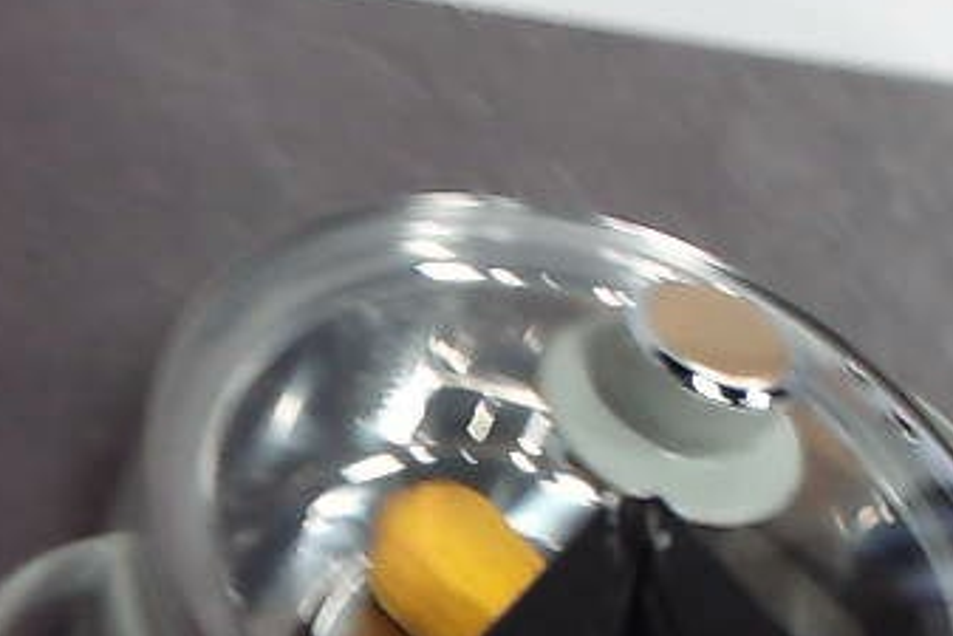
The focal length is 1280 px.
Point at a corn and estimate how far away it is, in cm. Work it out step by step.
Position in the image: (451, 563)
Edge pixels: (388, 614), (494, 508)
Apparent span = √((494 - 388)² + (614 - 508)²) = 150 px
Actual span ≈ 4.2 cm
Depth = focal length · actual span / apparent span = 1280 · 4.2 / 150 = 35.8 cm
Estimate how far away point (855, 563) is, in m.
0.396
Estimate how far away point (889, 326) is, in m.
0.724
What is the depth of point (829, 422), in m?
0.405
